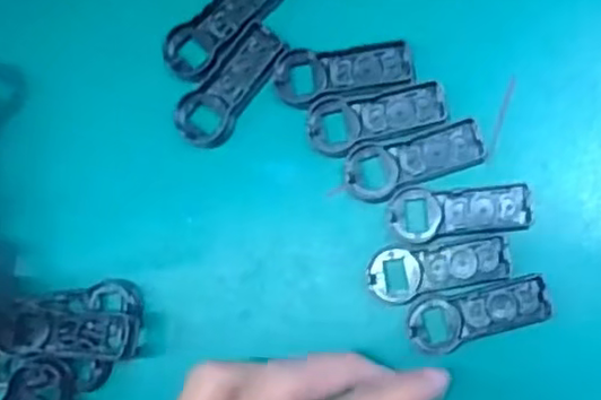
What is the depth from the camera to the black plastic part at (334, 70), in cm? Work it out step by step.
Edges: (274, 85), (410, 51)
True span parallel to the image plane ≈ 5.5 cm
Span in the image = √((410 - 274)² + (85 - 51)²) = 140 px
Focal length ≈ 730 px
Depth = focal length · true span / span in the image = 730 · 5.5 / 140 = 28.7 cm
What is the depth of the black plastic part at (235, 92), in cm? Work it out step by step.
Edges: (279, 37), (184, 138)
True span parallel to the image plane ≈ 5.5 cm
Span in the image = √((279 - 184)² + (138 - 37)²) = 139 px
Depth = focal length · true span / span in the image = 730 · 5.5 / 139 = 28.9 cm
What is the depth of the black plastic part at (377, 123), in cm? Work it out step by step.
Edges: (307, 133), (446, 105)
True span parallel to the image plane ≈ 5.5 cm
Span in the image = √((446 - 307)² + (133 - 105)²) = 142 px
Depth = focal length · true span / span in the image = 730 · 5.5 / 142 = 28.3 cm
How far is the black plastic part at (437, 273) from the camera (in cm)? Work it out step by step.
Edges: (366, 279), (509, 262)
True span parallel to the image plane ≈ 5.5 cm
Span in the image = √((509 - 366)² + (279 - 262)²) = 144 px
Depth = focal length · true span / span in the image = 730 · 5.5 / 144 = 27.9 cm
